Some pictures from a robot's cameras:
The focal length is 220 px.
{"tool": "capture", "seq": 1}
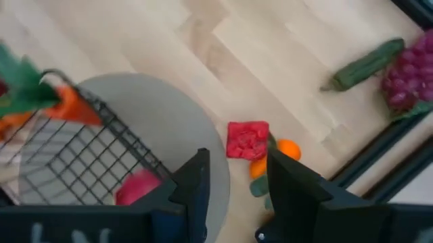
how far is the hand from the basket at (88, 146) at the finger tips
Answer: Around 0.372 meters
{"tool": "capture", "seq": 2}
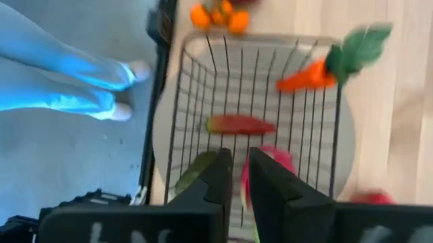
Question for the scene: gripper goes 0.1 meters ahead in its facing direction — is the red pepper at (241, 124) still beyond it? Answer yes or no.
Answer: Yes
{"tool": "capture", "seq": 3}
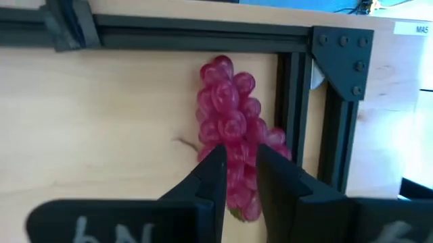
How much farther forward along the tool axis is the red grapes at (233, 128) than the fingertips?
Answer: Around 0.035 meters
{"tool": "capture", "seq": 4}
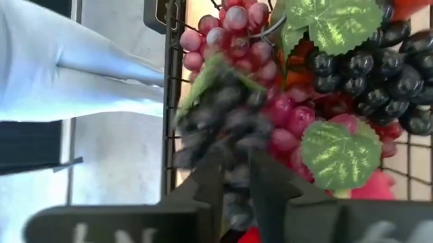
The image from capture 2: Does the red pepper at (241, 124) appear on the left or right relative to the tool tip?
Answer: Right
